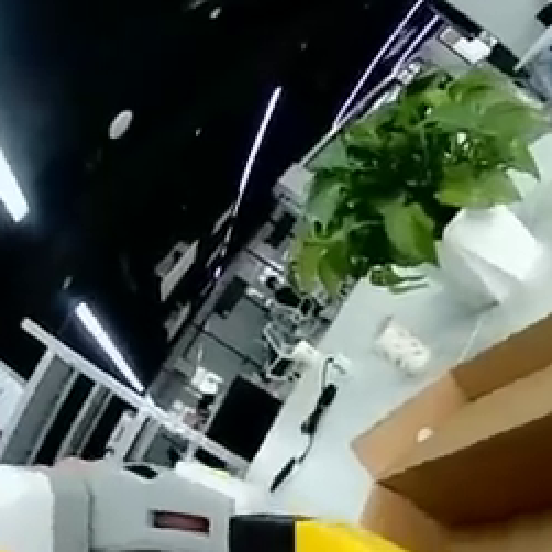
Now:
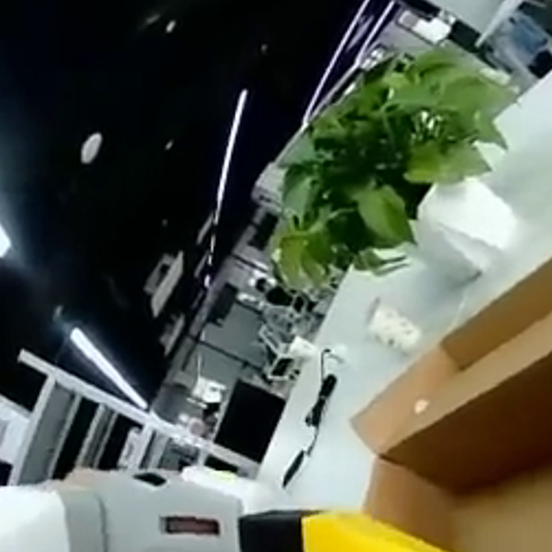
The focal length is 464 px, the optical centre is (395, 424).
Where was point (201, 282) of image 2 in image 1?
[211, 273]
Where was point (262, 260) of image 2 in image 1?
[275, 259]
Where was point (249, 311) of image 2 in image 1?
[256, 307]
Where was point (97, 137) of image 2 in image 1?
[128, 114]
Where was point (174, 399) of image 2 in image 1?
[171, 385]
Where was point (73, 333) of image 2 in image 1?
[78, 307]
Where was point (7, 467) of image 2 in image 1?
out of view
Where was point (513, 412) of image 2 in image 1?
[524, 458]
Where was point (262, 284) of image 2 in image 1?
[272, 282]
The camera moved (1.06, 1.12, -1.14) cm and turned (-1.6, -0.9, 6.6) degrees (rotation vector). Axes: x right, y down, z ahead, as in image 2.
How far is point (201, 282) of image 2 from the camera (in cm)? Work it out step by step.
In image 1: (211, 273)
Lens distortion: too large to triangulate
Estimated depth ~ 559.2 cm
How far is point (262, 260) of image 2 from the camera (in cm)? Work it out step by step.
In image 1: (275, 259)
Lens distortion: too large to triangulate
Estimated depth ~ 592.0 cm
